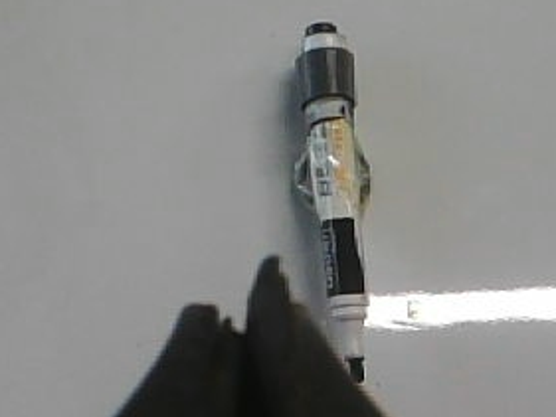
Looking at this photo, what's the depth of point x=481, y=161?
approximately 39.0cm
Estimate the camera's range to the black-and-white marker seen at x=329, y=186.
approximately 36.8cm
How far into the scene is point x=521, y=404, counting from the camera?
approximately 37.4cm
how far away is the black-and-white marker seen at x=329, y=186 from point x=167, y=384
approximately 26.9cm
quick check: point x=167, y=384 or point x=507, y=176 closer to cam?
point x=167, y=384
